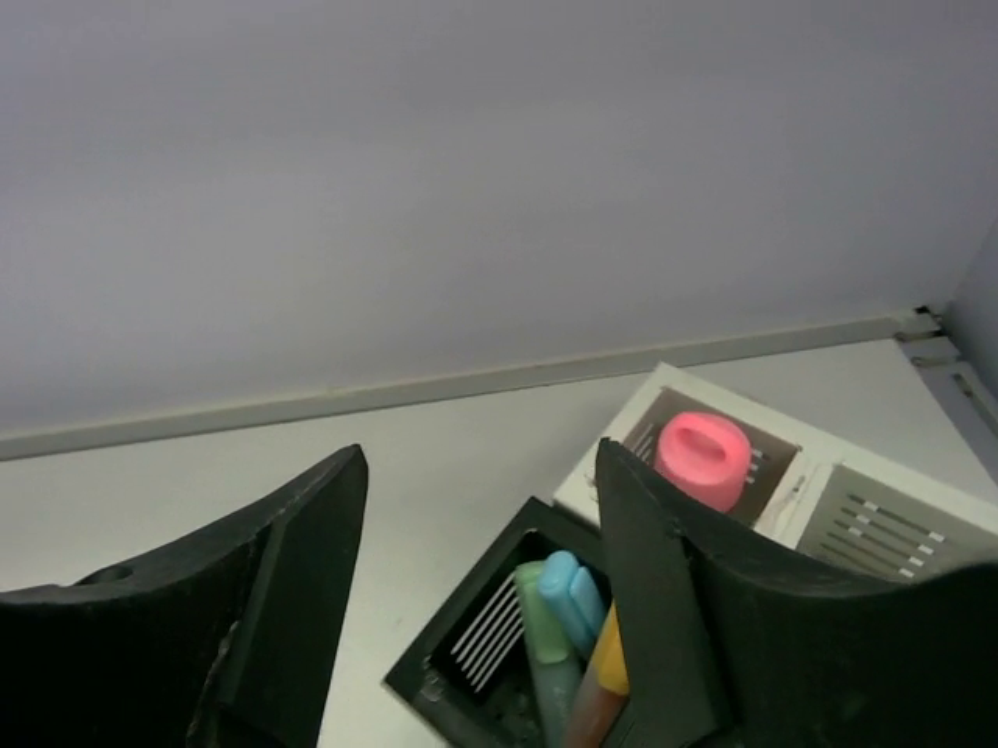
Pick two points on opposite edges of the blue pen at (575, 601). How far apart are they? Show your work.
Physical size ≈ 2.1 cm
Opposite edges: (555, 615), (595, 589)
Apparent size = √((595 - 555)² + (615 - 589)²) = 48 px
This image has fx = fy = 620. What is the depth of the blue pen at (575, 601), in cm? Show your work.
Distance = focal length × physical size / apparent size = 620 × 2.1 / 48 = 27.1 cm
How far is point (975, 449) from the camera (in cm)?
44.1
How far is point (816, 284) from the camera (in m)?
0.507
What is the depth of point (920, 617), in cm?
3.7
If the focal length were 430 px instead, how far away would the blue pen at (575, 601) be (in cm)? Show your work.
Distance = focal length × physical size / apparent size = 430 × 2.1 / 48 = 18.8 cm
